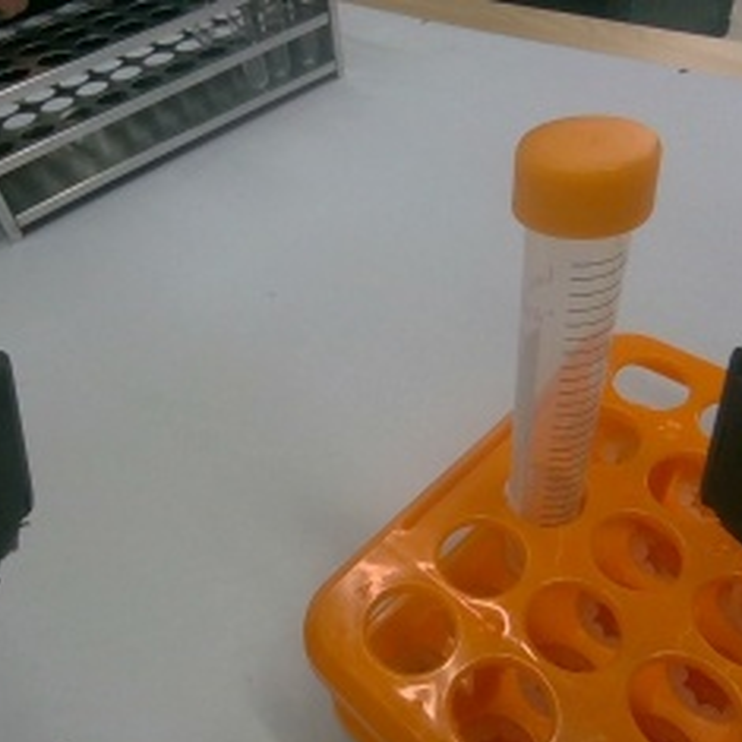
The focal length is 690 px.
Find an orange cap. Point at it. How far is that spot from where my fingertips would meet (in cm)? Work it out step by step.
Where the fingertips would meet: at (369, 418), depth: about 11.2 cm
Orange cap: at (588, 159), depth: about 9.9 cm
Ahead = object depth - fingertip depth = 9.9 - 11.2 = -1.3 cm
Right of the fingertips: about 3.1 cm
Down from the fingertips: about -3.8 cm
Total distance = sqrt(ahead^2 + right^2 + down^2) = sqrt((-1.3)^2 + 3.1^2 + (-3.8)^2) = 5.1 cm
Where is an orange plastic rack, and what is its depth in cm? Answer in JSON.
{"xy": [592, 639], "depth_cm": 13.2}
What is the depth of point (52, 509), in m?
0.237
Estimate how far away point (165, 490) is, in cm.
23.5
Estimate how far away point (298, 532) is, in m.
0.215
